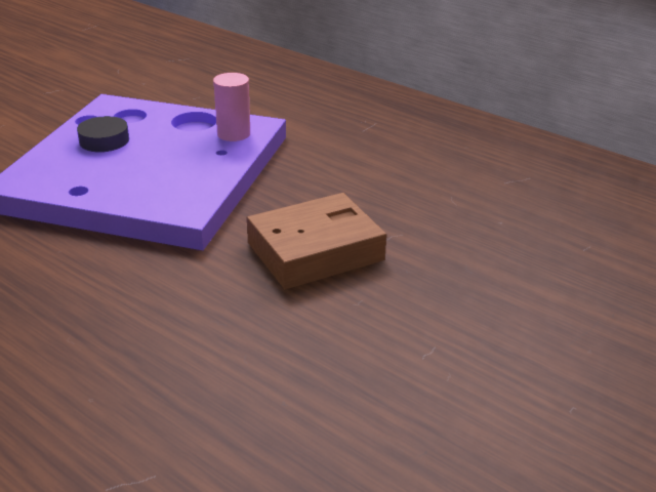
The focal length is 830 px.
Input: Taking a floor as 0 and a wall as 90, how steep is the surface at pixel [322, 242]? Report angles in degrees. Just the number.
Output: 0
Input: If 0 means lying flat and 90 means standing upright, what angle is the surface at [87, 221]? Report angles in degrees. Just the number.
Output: 90
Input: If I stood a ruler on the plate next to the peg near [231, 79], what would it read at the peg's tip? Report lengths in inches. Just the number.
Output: 2
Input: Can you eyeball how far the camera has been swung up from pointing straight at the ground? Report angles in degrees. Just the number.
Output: 56
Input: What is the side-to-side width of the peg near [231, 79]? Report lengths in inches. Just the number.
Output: 1
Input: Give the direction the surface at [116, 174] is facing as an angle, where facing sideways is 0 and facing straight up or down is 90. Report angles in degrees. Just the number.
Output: 90
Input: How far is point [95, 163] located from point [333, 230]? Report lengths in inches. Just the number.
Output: 8
